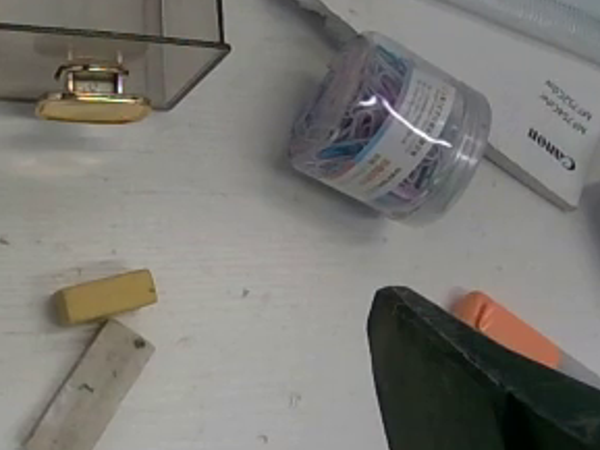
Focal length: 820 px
In this picture, how far from the camera is the spot at (358, 108)? 300mm
Please determine how far apart the spot at (204, 401) and the spot at (414, 245) are. 114mm
What distance is the spot at (478, 150) from the camera at? 309mm
What is the depth value of the spot at (204, 401)? 304mm
What's the distance from my viewpoint to the spot at (119, 59)? 261mm
Between the spot at (478, 150) and the spot at (468, 173), how far is it? 9mm
Please compare the spot at (468, 173) and the spot at (414, 245) and say which is nearer to the camera. the spot at (468, 173)
In three-dimensional space, how far apart are the spot at (177, 193) and the spot at (358, 108)? 75mm
